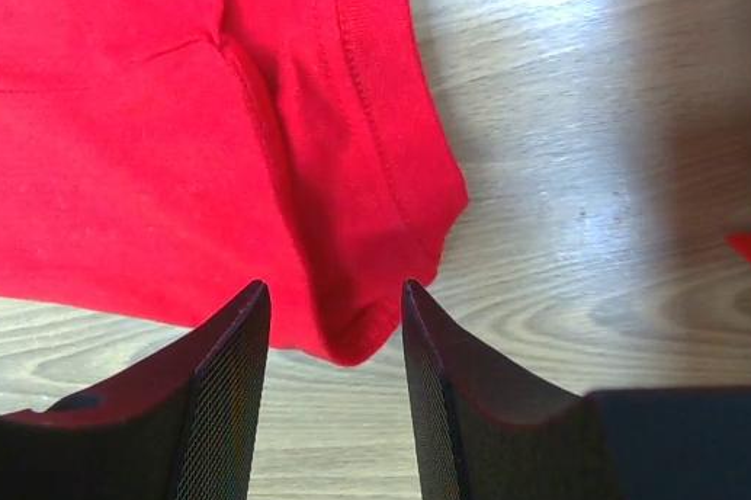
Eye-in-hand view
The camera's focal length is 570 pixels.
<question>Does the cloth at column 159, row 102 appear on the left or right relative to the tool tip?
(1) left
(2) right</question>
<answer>(1)</answer>
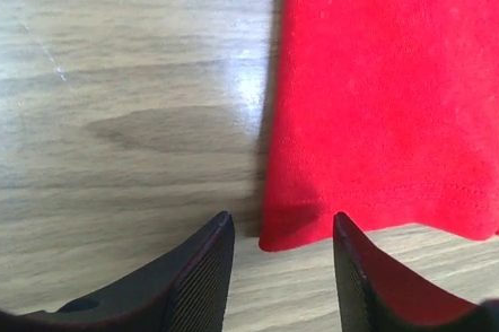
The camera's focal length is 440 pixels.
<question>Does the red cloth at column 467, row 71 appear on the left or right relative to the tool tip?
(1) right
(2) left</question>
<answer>(1)</answer>
